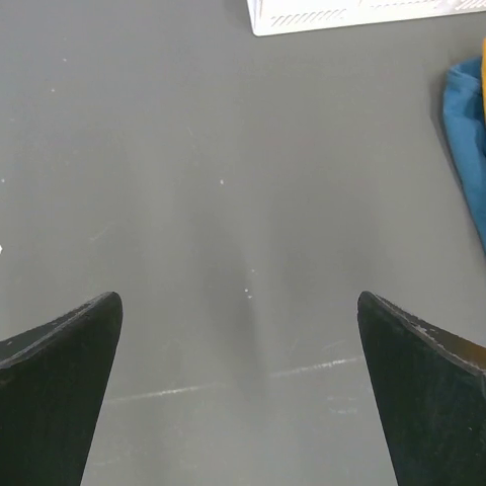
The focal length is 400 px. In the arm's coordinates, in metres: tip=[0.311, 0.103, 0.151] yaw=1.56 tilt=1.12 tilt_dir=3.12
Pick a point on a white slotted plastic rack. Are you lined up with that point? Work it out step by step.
White slotted plastic rack: pixel (272, 15)
Spot straight below the gripper: (237, 321)
Gap right in the image ≈ 0.025 m
Gap up in the image ≈ 0.233 m
Image right, in the arm's axes = (cos(yaw), sin(yaw)) = (cos(1.56), sin(1.56)) = (0.011, 1.000)
Image up, in the arm's axes = (-sin(yaw), cos(yaw)) = (-1.000, 0.011)
Move = gap right × image right + gap up × image up = 0.025 × (0.011, 1.000) + 0.233 × (-1.000, 0.011) = (-0.233, 0.028) m
New position = tip + move = (0.311, 0.103) + (-0.233, 0.028) = (0.078, 0.131) m
Distance to move = √((-0.233)² + 0.028²) = 0.235 m
Lined up (within 0.02 m)? 0.235 ≥ 0.02, so no
